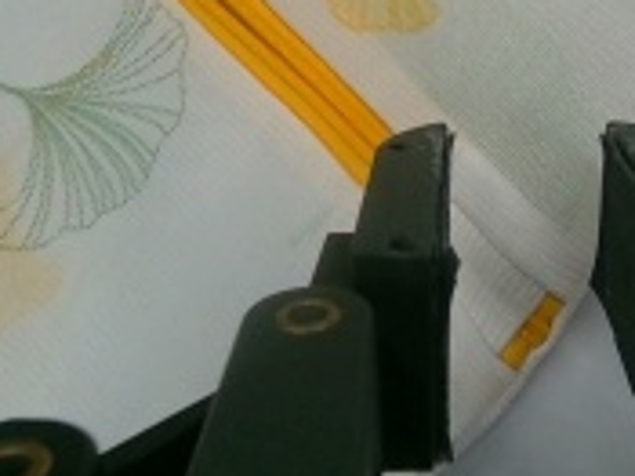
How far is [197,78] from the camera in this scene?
0.525 feet

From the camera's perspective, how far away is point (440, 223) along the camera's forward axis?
0.261ft

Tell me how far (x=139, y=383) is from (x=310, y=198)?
0.143ft

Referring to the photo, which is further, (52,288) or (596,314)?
(52,288)

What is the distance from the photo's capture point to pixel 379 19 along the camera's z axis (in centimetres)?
14.8

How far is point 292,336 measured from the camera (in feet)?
0.231

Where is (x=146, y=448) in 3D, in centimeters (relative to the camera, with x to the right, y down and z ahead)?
(-1.3, 1.7, 6.9)

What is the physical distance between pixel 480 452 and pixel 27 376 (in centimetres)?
8.5

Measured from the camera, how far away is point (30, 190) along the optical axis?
169 mm

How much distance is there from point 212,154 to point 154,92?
20mm

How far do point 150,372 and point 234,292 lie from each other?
20 mm

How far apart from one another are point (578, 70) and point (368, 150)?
0.130 ft

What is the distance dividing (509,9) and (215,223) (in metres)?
0.067

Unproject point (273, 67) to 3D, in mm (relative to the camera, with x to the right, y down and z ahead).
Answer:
(-8, -33, 153)

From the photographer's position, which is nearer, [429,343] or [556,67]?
[429,343]

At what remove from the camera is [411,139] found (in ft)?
0.312

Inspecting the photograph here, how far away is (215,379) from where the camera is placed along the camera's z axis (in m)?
0.143

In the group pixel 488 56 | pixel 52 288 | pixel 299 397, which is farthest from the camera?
pixel 52 288

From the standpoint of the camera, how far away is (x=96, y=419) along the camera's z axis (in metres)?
0.151

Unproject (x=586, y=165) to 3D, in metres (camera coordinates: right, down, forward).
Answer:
(0.041, -0.011, 0.114)

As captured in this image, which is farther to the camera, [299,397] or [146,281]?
[146,281]

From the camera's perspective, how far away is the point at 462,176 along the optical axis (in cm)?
12.4

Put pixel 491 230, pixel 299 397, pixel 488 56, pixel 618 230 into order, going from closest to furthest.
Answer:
pixel 299 397 < pixel 618 230 < pixel 491 230 < pixel 488 56
